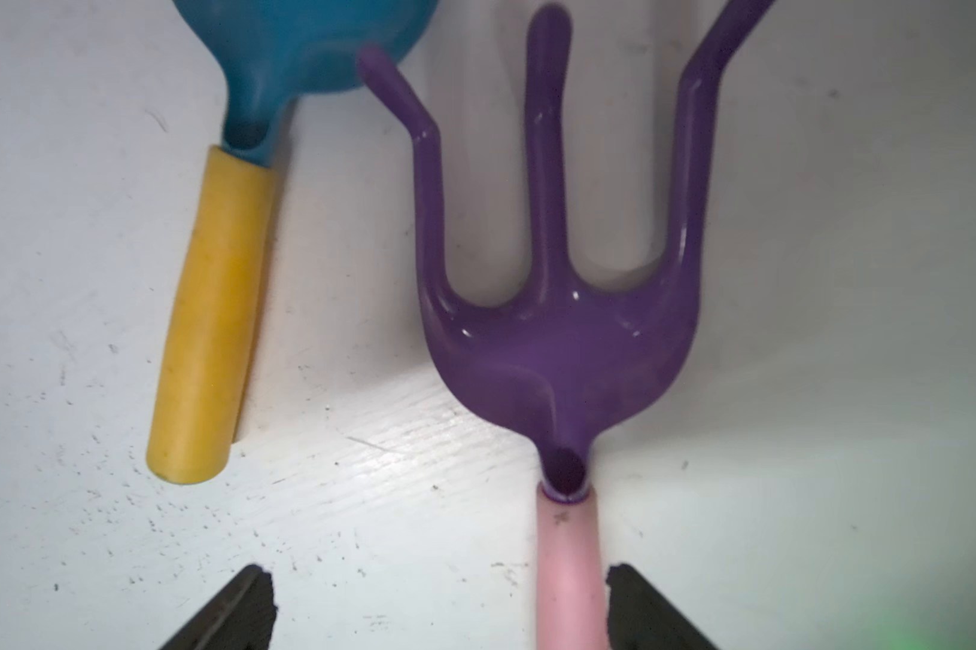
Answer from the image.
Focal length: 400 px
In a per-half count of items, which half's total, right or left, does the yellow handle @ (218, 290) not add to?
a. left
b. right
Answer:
b. right
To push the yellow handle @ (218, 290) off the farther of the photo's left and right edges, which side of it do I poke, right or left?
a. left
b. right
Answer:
a. left
